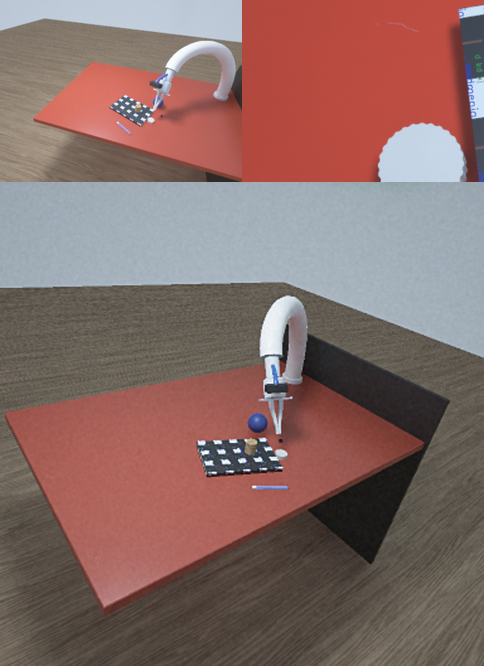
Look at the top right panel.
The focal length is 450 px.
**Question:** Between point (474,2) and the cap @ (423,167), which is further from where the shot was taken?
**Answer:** point (474,2)

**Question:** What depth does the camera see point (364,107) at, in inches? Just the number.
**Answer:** 8.8

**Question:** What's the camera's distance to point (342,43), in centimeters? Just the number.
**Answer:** 24.2

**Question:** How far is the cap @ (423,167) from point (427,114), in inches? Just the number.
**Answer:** 1.2

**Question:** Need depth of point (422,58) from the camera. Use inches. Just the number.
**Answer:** 8.8

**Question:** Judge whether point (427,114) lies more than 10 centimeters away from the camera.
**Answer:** Yes

